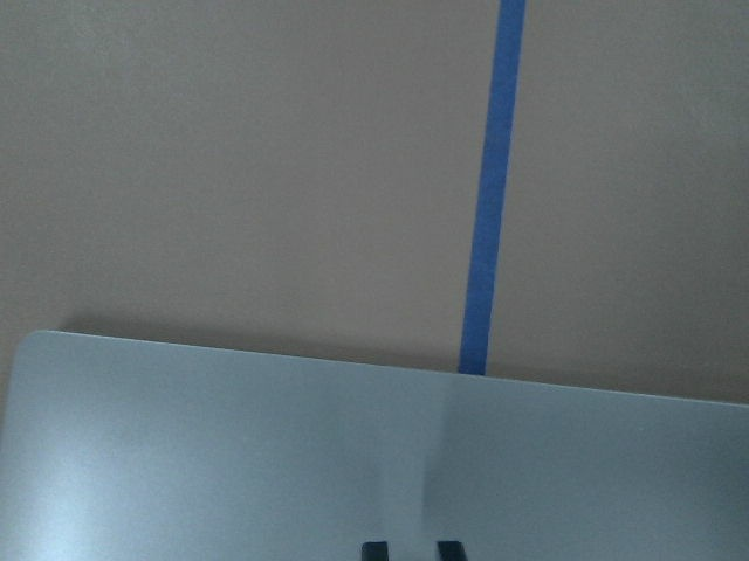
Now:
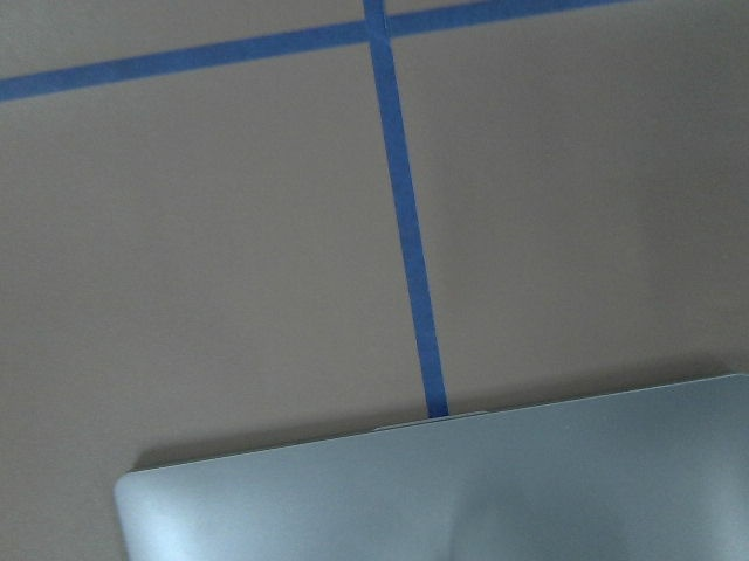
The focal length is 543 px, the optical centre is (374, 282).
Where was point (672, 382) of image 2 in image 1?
out of view
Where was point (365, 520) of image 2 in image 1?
[340, 483]
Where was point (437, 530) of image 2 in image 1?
[432, 524]
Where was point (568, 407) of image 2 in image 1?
[646, 404]
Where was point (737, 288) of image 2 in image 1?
out of view
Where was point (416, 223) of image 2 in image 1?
[506, 128]
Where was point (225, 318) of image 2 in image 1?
[239, 174]
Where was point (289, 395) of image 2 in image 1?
[288, 293]
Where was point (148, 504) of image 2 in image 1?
[57, 376]
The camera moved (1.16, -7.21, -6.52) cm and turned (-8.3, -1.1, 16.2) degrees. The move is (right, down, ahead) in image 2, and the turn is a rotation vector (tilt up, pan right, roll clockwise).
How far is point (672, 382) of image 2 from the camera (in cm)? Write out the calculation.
In image 1: out of view, so can't triangulate
Depth by eye ≈ 26.5 cm
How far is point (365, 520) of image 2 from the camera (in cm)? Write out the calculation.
In image 1: (340, 483)
Lens distortion: small
Without the rotation = (340, 483) rotated by (8.3, 1.1, -16.2) degrees = (396, 398)
Shift in y = 398 − 520 = -122 px
Pixels from centre = 398 − 282 = 116 px
Depth = (focal length × move down − pixels from centre × move ahead) / shift = (543 × (-7.21) − 116 × (-6.52)) / (-122) = (-3915.03 − (-756.32)) / (-122) = -3158.71 / (-122) = 25.9 cm
